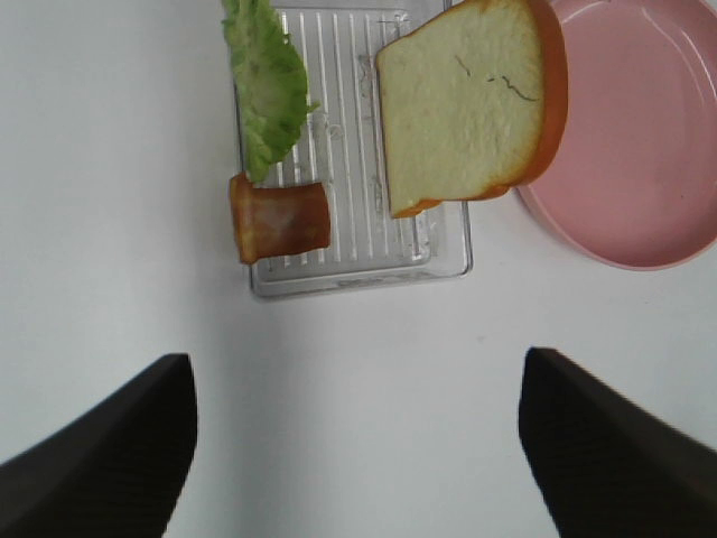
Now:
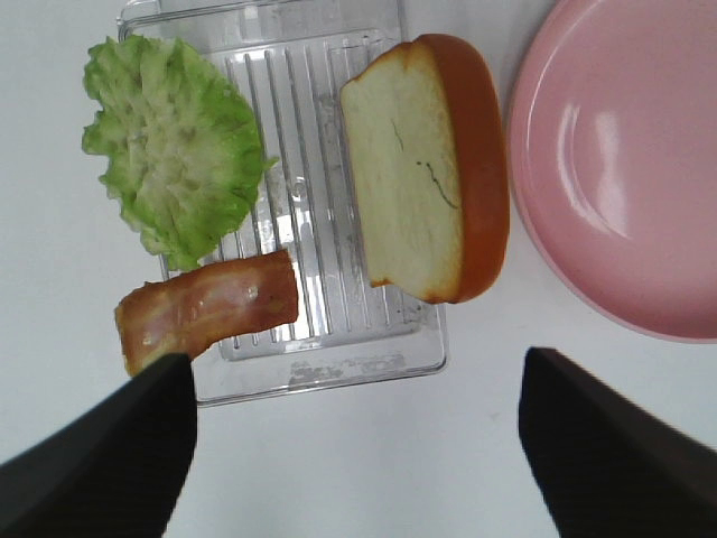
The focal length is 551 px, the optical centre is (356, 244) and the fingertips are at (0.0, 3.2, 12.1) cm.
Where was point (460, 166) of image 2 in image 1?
[544, 66]
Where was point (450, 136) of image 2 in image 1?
[535, 46]
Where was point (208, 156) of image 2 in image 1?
[266, 91]
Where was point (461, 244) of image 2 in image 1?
[537, 129]
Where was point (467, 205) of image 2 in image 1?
[546, 97]
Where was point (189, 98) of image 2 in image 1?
[256, 37]
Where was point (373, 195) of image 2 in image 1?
[414, 130]
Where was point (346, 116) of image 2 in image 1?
[385, 71]
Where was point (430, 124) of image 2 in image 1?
[510, 45]
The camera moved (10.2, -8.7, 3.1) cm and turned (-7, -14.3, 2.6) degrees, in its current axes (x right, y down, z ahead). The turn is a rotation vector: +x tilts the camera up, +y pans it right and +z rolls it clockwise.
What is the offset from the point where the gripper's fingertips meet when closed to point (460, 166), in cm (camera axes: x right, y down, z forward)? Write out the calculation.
Match in image 1: (544, 66)
Lens distortion: small
Corrected for the turn = (544, 66) rotated by (7, 14.3, -2.6) degrees = (720, -56)
Disparity in x = 720 - 460 = 260 px
Pixels from centre = 720 - 356 = 364 px
Depth = (focal length × move right - pixels from centre × move ahead) / disparity = (551 × 10.2 - 364 × 3.1) / 260 = (5620.2 - 1128.4) / 260 = 4491.8 / 260 = 17.3 cm
Right of the camera = (x - centre x) × depth / focal length = (460 - 356) × 17.3 / 551 = 3.3 cm
Down from the camera = (y - centre y) × depth / focal length = (166 - 244) × 17.3 / 551 = -2.4 cm
From the fingertips = (right, down, depth) - fingertips = (3.3, -2.4, 17.3) - (0.0, 3.2, 12.1) = (3.3, -5.6, 5.2) cm
Would the fingertips close on that exact spot? no
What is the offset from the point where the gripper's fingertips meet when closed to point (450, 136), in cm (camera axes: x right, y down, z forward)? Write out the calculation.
Match in image 1: (535, 46)
Lens distortion: small
Corrected for the turn = (535, 46) rotated by (7, 14.3, -2.6) degrees = (708, -79)
Disparity in x = 708 - 450 = 258 px
Pixels from centre = 708 - 356 = 352 px
Depth = (focal length × move right - pixels from centre × move ahead) / disparity = (551 × 10.2 - 352 × 3.1) / 258 = (5620.2 - 1091.2) / 258 = 4529 / 258 = 17.6 cm
Right of the camera = (x - centre x) × depth / focal length = (450 - 356) × 17.6 / 551 = 3.0 cm
Down from the camera = (y - centre y) × depth / focal length = (136 - 244) × 17.6 / 551 = -3.4 cm
From the fingertips = (right, down, depth) - fingertips = (3.0, -3.4, 17.6) - (0.0, 3.2, 12.1) = (3.0, -6.6, 5.5) cm
Would the fingertips close on that exact spot? no
